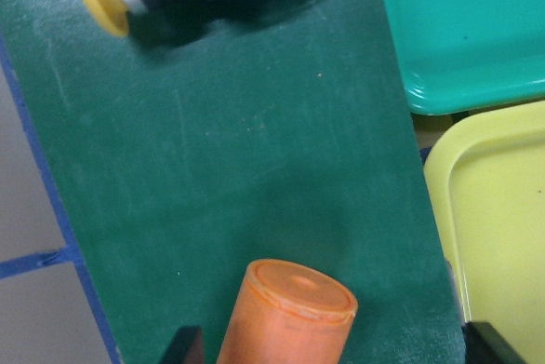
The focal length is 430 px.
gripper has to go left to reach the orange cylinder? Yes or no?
Yes.
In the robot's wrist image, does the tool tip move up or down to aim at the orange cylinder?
up
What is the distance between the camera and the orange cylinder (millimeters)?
141
